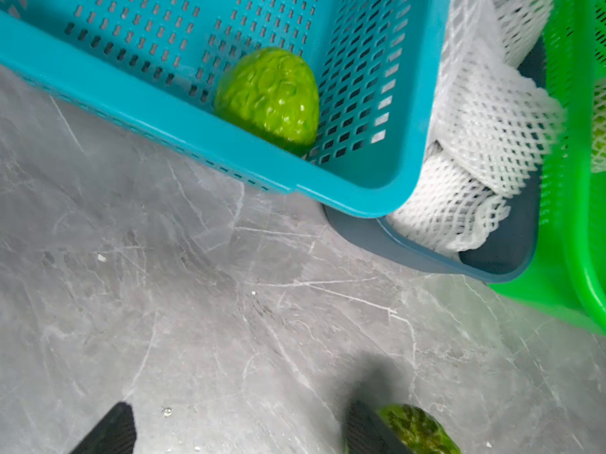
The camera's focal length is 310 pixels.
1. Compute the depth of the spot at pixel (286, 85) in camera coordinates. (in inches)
7.3
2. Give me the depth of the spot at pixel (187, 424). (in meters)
0.187
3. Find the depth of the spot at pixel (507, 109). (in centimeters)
25.5
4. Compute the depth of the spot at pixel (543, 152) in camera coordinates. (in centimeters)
26.9
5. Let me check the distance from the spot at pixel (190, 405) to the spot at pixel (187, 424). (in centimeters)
1.2
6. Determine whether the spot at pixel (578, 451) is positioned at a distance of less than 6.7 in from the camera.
no
